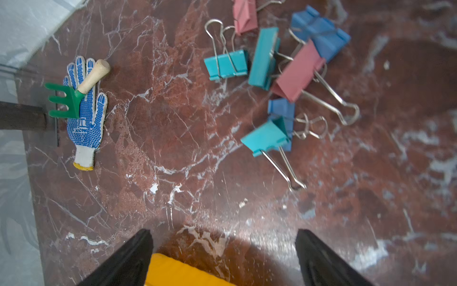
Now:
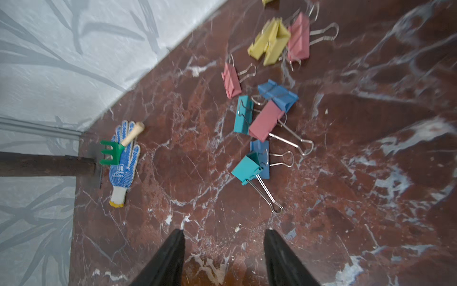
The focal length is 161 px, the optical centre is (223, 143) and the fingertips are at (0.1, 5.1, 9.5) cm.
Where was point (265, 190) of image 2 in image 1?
[285, 165]
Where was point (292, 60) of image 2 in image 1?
out of view
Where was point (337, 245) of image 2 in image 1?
[364, 228]
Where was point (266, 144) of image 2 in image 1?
[293, 106]
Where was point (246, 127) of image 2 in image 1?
[267, 79]
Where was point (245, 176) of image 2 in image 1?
[260, 146]
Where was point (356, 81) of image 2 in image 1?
[445, 20]
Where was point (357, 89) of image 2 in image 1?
[443, 35]
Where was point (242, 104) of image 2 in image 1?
[266, 43]
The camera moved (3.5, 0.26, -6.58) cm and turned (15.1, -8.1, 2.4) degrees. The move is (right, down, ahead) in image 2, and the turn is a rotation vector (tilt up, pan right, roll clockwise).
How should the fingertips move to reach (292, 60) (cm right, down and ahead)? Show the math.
Match in image 1: out of view, so can't triangulate
Estimated depth: about 22.6 cm
Right of the camera: about 9.7 cm
Down from the camera: about -11.0 cm
From the fingertips = (right, down, depth) - fingertips = (9.7, -11.0, 22.6) - (0.1, 5.1, 9.5) = (9.6, -16.1, 13.1) cm
Between the fingers? no
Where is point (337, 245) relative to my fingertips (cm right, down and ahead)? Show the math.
Match in image 1: (364, 228)
Lens distortion: small
With the camera's turn undone = (364, 228) rotated by (-15.1, 8.1, -2.4) degrees = (458, 307)
Parallax in x = 458 - 337 = 121 px
Pixels from centre = 458 - 223 = 235 px
Depth = (focal length * move right - pixels from centre * move ahead) / parallax = (161 * 3.5 - 235 * (-6.58)) / 121 = (563.5 - (-1546.3)) / 121 = 2109.8 / 121 = 17.4 cm
Right of the camera: about 12.4 cm
Down from the camera: about 10.3 cm
From the fingertips = (right, down, depth) - fingertips = (12.4, 10.3, 17.4) - (0.1, 5.1, 9.5) = (12.3, 5.2, 7.9) cm
Between the fingers? no
